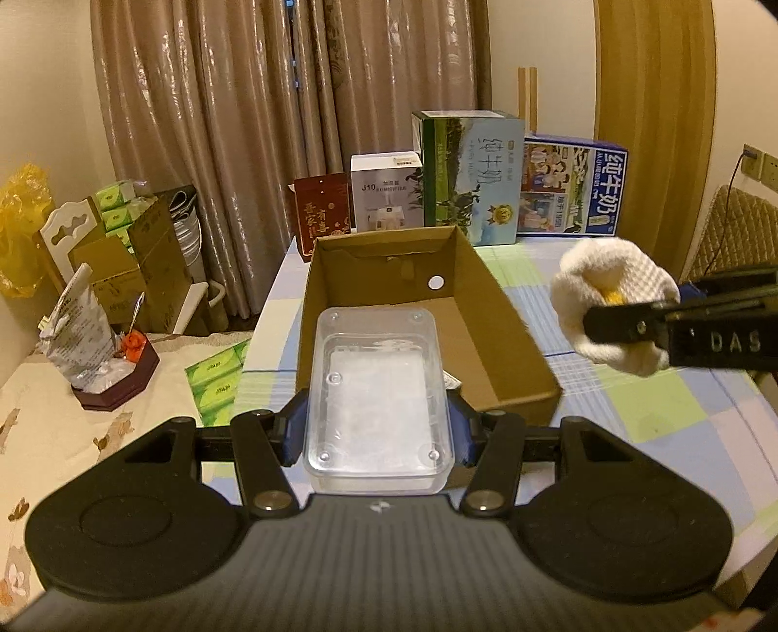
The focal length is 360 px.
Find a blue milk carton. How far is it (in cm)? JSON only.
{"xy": [572, 185], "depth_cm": 69.5}
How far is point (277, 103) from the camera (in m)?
1.358
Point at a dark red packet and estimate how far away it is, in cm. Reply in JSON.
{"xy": [321, 214], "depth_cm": 69.1}
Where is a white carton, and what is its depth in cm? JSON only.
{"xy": [384, 195], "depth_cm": 66.9}
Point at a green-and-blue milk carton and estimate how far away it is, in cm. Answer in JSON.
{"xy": [469, 175], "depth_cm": 65.4}
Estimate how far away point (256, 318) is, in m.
1.871
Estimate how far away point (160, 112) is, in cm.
131.1
